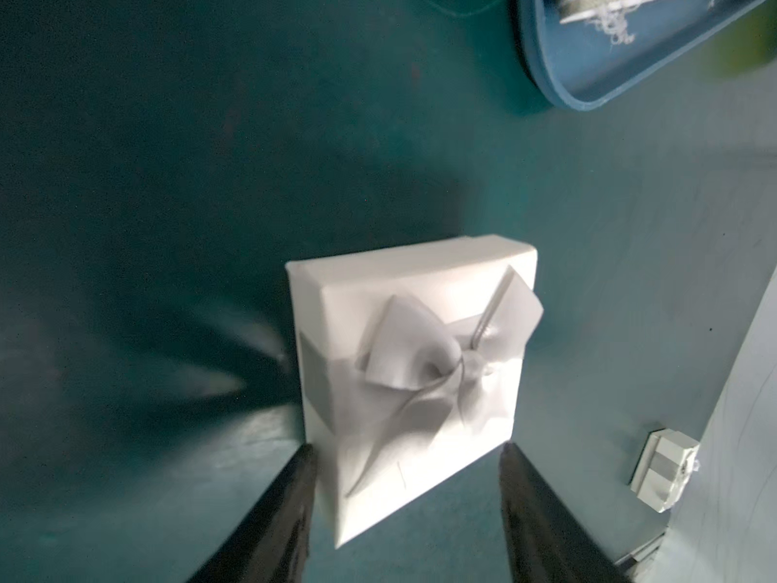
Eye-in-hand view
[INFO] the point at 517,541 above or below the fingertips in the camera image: Below.
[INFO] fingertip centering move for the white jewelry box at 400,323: 0.2cm to the left; 3.9cm up.
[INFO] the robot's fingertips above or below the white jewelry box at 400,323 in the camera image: Below.
